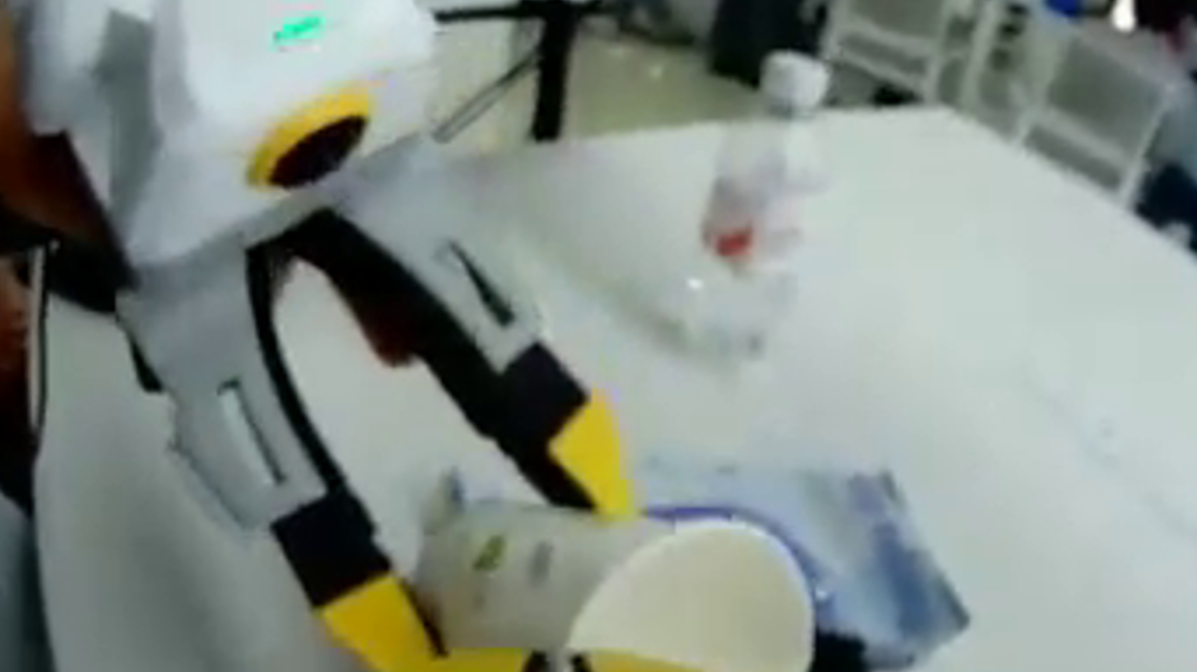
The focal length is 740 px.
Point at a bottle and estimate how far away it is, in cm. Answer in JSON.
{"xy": [743, 274], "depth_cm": 39.5}
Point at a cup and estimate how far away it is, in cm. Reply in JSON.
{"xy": [705, 593], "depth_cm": 13.5}
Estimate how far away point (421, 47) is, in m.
0.129
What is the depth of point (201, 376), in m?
0.155
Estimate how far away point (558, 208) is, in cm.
57.1
